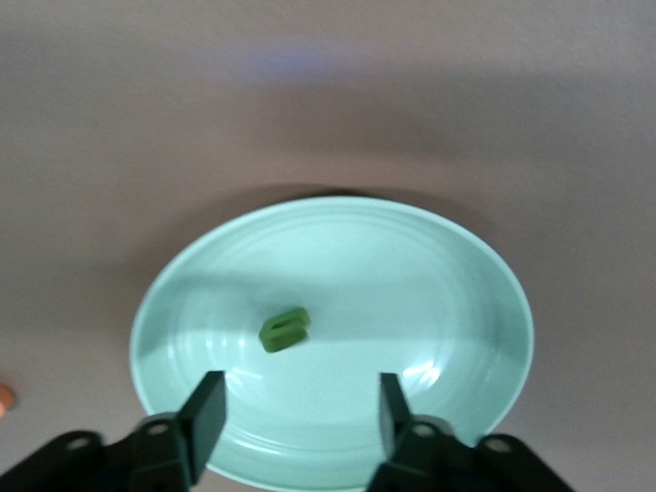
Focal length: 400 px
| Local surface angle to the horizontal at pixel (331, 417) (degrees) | 0 degrees |
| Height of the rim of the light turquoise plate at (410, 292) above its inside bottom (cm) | 2.1 cm |
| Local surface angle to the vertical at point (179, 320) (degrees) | 51 degrees |
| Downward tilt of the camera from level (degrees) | 61 degrees |
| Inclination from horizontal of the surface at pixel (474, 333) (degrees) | 21 degrees |
